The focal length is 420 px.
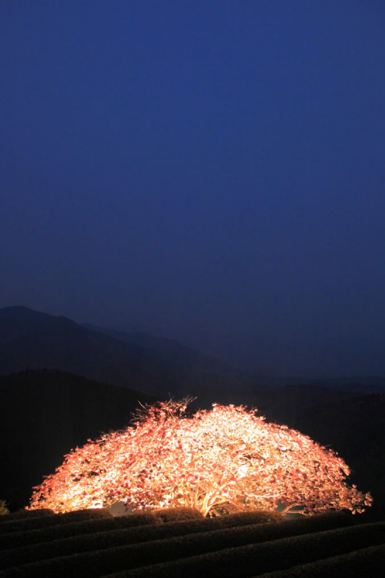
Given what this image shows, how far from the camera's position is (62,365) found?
229ft

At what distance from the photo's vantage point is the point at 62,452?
24722 mm

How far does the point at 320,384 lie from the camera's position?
6566 cm

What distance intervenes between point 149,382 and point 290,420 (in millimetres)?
33017

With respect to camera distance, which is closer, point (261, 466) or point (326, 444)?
point (261, 466)

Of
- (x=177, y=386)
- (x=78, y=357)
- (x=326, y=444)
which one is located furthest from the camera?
(x=78, y=357)

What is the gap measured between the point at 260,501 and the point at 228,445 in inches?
77.0

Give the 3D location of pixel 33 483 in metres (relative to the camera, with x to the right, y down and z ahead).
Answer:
(-8.18, 9.98, 21.05)

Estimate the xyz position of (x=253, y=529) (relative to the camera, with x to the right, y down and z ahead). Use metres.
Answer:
(1.28, 5.08, 8.65)

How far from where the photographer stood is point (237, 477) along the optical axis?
430 inches

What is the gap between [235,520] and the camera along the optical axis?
31.1 ft

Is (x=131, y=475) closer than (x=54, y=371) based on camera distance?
Yes

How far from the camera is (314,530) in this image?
9470mm

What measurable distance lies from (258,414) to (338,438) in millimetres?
12105

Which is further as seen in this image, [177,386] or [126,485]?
[177,386]

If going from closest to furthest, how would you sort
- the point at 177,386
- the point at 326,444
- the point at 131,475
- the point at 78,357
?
the point at 131,475, the point at 326,444, the point at 177,386, the point at 78,357

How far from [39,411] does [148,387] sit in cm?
3259

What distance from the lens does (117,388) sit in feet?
105

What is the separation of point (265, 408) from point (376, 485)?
734 inches

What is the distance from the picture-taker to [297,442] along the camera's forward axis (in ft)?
37.7

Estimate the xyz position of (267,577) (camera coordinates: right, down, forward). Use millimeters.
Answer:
(1167, 4488, 6354)

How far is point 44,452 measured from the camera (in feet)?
79.0

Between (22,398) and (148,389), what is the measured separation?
104ft
